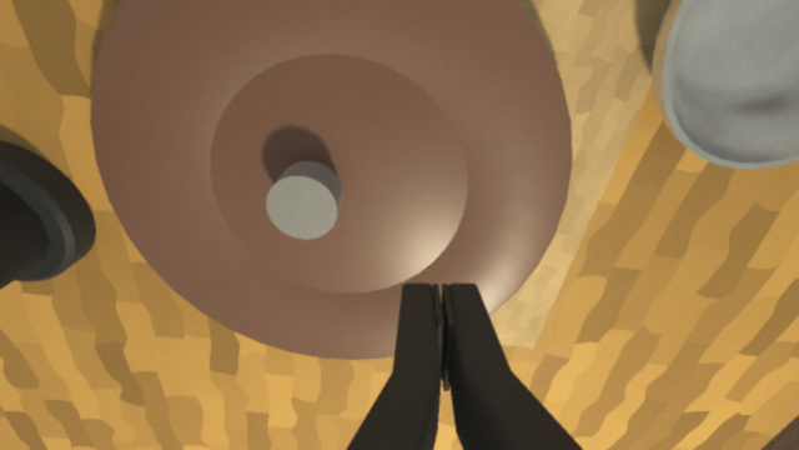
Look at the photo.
> What's the along-axis gap between the gripper tips and the bowl @ (730, 79)?
123 millimetres
> What's the along-axis gap between the gripper tips and the cylinder @ (305, 200)?
98 millimetres
> What's the along-axis gap between the gripper tips and the plate @ (353, 101)?
122 millimetres
> What's the along-axis gap between the gripper tips and the surface at (416, 150)?
122 millimetres
> What's the along-axis gap between the gripper tips and the surface at (428, 44)?
116 millimetres
> What's the along-axis gap between the gripper tips and the surface at (125, 401)?
128 millimetres
